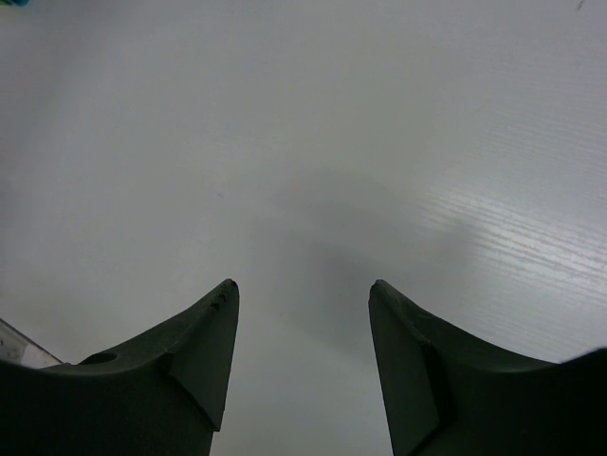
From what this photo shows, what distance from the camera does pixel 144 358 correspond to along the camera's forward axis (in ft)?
0.238

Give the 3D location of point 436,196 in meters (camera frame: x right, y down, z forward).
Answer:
(0.100, -0.027, 0.290)

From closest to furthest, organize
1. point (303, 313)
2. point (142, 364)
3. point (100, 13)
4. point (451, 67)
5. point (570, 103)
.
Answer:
1. point (142, 364)
2. point (570, 103)
3. point (451, 67)
4. point (303, 313)
5. point (100, 13)

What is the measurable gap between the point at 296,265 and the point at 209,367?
0.764 feet

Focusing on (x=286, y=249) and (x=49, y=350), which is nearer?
(x=286, y=249)

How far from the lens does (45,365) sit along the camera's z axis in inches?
17.80

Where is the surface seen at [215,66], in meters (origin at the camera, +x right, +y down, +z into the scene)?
(-0.092, -0.163, 0.368)

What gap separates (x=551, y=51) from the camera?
0.262m

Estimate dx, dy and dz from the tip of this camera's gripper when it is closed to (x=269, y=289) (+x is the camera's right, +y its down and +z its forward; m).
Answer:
(-0.033, 0.031, 0.195)

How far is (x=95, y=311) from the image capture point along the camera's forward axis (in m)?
0.427

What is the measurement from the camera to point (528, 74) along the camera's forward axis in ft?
0.875

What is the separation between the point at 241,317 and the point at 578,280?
27.4 centimetres

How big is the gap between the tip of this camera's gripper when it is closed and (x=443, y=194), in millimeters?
183

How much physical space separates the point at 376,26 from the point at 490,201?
6.75 inches

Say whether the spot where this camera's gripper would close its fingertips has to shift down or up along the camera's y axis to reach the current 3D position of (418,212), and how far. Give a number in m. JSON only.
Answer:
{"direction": "up", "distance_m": 0.038}

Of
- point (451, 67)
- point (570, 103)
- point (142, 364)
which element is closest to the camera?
point (142, 364)

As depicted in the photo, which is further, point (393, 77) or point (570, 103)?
point (393, 77)

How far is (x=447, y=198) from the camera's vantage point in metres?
0.287

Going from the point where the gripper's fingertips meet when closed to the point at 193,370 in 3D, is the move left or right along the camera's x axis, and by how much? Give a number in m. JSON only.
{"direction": "left", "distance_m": 0.025}

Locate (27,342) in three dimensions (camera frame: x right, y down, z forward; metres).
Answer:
(-0.357, 0.142, 0.469)

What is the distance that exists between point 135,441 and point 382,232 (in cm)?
26.2

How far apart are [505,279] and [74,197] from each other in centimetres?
46.4

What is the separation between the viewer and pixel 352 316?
12.38 inches

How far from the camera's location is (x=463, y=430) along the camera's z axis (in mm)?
62

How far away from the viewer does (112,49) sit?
421 millimetres

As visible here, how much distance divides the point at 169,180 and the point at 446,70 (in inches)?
11.06
